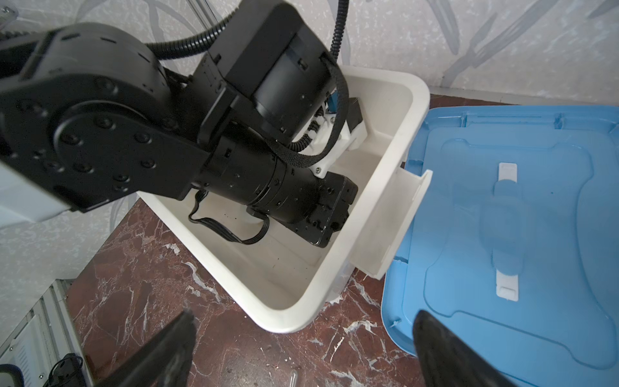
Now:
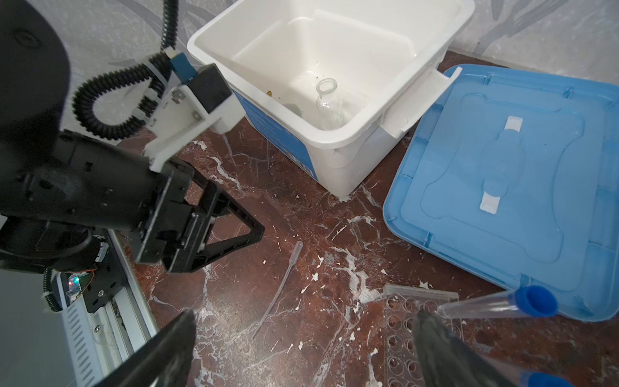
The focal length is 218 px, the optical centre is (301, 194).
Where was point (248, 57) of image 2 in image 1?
hidden
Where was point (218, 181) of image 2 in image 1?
[195, 293]
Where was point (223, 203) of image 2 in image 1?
moved
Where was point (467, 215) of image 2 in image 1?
[484, 306]
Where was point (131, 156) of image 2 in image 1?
moved
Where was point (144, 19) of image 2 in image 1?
hidden
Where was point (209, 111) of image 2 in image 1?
moved
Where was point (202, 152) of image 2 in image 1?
[175, 258]
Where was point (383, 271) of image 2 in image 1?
out of view
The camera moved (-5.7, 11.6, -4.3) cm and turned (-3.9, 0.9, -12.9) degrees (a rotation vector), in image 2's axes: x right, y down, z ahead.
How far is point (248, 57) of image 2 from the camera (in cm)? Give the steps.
Match in image 1: hidden, so can't triangulate
Estimated depth ≈ 40.3 cm
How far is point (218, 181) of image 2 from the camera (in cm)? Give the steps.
Match in image 1: (195, 293)
Lens distortion: small, but non-square pixels can throw off triangulation
Estimated depth ≈ 43.4 cm
